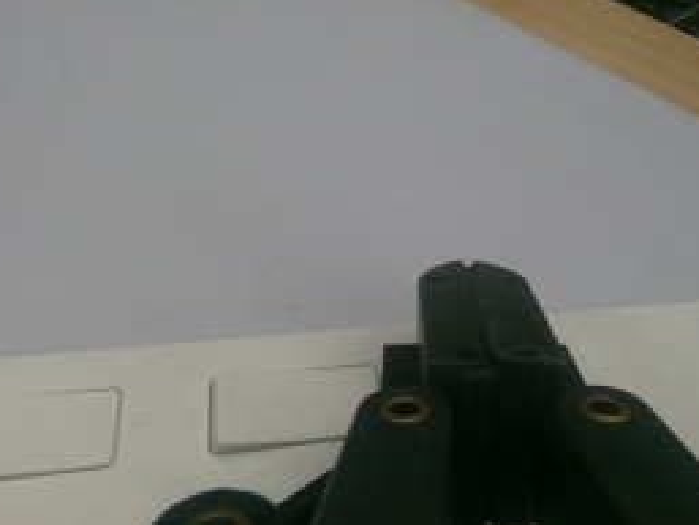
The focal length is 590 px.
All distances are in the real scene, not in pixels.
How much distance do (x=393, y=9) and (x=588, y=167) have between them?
10.6 centimetres

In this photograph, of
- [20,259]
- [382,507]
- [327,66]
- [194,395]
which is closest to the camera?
[382,507]

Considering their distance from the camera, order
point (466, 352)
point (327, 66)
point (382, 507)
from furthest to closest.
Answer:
point (327, 66) → point (466, 352) → point (382, 507)

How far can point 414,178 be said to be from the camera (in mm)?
178

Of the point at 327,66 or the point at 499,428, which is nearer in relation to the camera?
the point at 499,428

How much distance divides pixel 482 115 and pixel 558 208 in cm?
4.6

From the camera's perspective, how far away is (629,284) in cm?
15.8

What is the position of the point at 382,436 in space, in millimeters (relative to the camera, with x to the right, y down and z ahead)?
(4, 20, 66)

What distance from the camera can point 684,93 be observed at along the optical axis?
24.8cm

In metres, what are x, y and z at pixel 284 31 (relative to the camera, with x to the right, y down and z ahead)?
(-0.023, -0.085, 0.223)

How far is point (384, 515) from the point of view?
0.180ft

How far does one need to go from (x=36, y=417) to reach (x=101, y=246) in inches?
2.44

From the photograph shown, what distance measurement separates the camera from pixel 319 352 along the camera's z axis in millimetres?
112

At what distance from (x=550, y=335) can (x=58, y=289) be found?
4.63 inches

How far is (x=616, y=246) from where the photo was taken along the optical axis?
16.6 centimetres

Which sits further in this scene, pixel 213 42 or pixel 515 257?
pixel 213 42

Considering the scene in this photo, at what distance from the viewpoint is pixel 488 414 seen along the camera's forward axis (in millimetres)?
75

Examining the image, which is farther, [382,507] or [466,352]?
[466,352]

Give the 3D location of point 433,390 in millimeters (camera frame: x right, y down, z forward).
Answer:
(11, 17, 75)

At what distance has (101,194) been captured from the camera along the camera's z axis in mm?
167

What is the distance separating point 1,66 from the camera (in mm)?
198

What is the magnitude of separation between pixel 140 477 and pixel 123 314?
5.4cm

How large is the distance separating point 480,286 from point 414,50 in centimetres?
15.1
